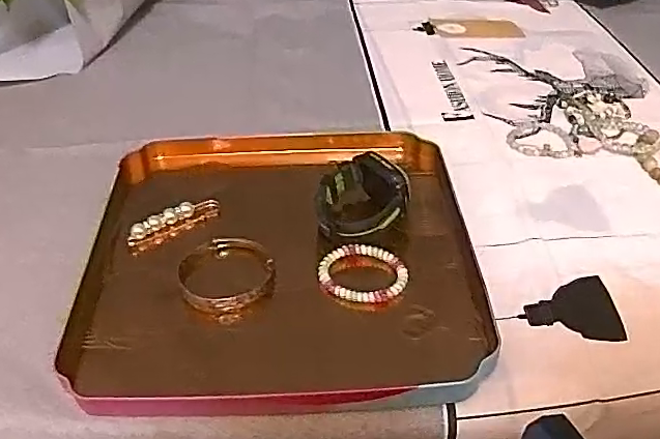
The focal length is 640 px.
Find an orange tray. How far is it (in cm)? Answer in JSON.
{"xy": [137, 351], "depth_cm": 37.8}
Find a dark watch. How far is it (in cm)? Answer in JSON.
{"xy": [361, 197], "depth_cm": 44.9}
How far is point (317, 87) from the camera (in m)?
0.615
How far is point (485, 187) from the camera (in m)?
0.464
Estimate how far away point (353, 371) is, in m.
0.349
